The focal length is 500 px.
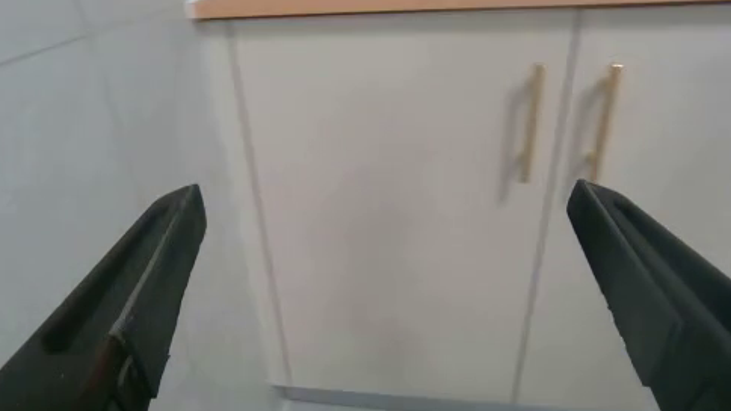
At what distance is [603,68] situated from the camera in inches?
22.03

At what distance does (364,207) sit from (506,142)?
20.4cm

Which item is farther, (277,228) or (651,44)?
(277,228)

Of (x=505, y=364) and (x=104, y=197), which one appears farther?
(x=505, y=364)

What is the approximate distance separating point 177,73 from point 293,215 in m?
0.241

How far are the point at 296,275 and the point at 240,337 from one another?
130 millimetres

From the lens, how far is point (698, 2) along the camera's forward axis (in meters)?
0.514

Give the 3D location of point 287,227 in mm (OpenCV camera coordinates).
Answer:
(-112, 33, 715)

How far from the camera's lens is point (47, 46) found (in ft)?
1.280

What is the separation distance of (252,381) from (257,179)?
35.5 centimetres

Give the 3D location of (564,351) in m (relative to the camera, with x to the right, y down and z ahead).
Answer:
(0.313, 0.231, 0.776)

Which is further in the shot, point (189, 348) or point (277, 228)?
point (277, 228)

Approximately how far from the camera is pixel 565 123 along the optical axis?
59.4 centimetres

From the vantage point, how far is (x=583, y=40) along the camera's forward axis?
0.547 metres

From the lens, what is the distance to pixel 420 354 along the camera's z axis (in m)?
0.811

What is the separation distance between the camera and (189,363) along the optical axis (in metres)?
0.613

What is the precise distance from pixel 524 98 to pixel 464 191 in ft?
0.454

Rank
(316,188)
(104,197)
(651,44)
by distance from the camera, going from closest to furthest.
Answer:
(104,197), (651,44), (316,188)

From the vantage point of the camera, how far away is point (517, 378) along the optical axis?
815 millimetres

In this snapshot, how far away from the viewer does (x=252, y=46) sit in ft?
1.953

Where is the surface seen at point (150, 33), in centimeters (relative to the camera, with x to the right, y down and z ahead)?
(-23.1, -18.4, 53.1)

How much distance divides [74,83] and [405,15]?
34.0 centimetres

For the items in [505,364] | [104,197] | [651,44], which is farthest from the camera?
[505,364]
